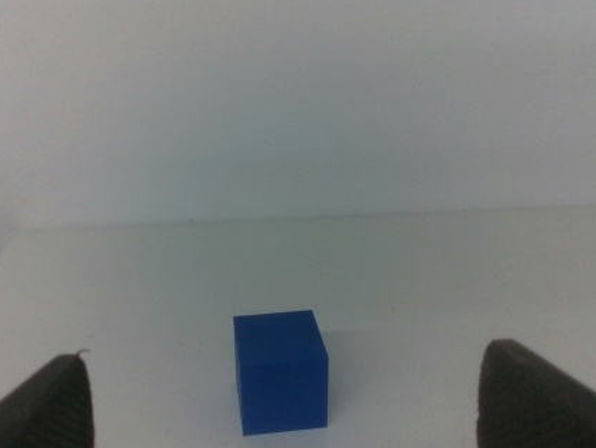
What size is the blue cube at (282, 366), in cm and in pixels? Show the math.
Physical size: about 6.9 cm
Endpoints: (277, 312), (288, 430)
Size in the image = sqrt((288 - 277)^2 + (430 - 312)^2) = 119 px
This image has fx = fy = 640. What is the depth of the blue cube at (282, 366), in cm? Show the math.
Distance = focal length * physical size / size in the image = 640 * 6.9 / 119 = 37.1 cm
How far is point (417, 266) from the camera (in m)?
0.548
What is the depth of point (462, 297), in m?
0.501
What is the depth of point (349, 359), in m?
0.436
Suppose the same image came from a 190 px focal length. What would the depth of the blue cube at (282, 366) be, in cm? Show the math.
Distance = focal length * physical size / size in the image = 190 * 6.9 / 119 = 11.0 cm
